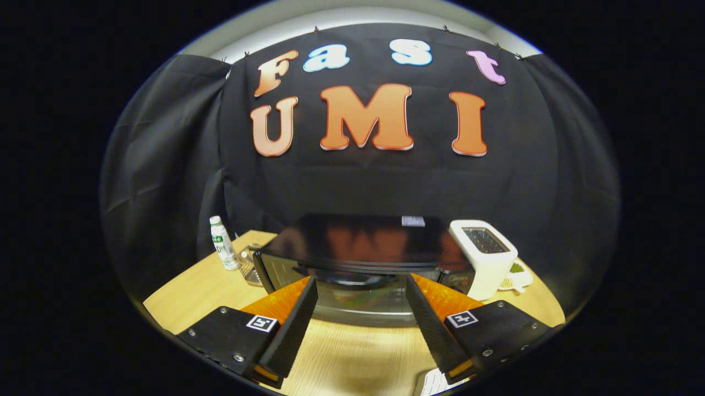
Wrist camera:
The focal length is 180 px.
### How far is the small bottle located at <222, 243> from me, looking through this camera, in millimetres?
Maybe 381 millimetres.

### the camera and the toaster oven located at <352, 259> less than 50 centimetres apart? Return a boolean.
true

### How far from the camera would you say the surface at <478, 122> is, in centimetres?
Maybe 49.1 centimetres.

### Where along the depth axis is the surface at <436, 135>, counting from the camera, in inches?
21.5 inches or so.

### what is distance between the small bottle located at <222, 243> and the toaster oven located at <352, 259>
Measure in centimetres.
I get 39.7 centimetres.

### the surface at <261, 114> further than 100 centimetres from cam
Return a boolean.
false

